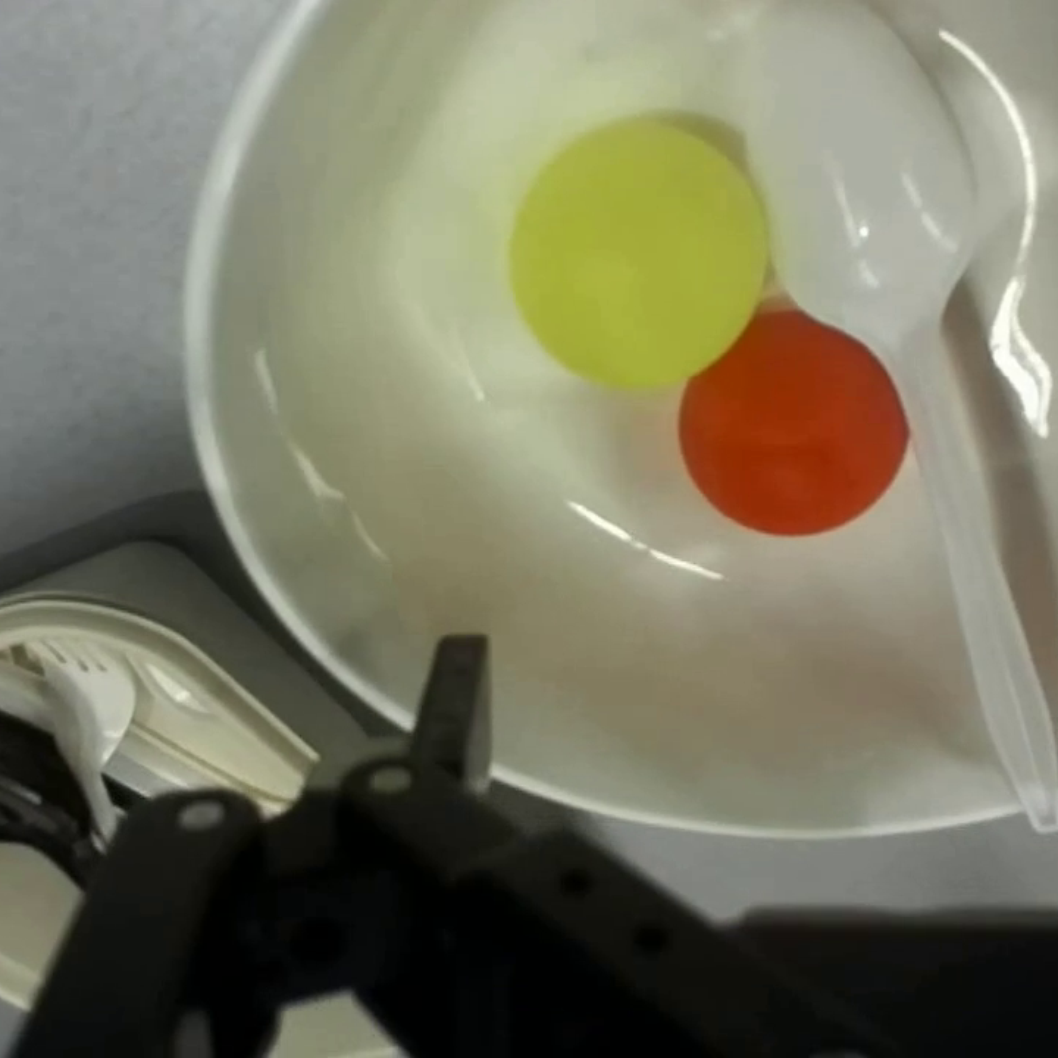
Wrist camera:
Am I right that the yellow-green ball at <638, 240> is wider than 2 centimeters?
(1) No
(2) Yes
(2)
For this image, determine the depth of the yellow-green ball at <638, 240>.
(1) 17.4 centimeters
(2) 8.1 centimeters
(1)
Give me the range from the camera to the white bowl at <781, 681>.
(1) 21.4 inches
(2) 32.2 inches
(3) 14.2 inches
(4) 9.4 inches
(4)
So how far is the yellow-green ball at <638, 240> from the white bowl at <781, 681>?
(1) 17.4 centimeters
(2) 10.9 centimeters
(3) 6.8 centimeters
(2)
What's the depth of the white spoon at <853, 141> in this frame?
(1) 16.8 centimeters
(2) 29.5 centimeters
(1)
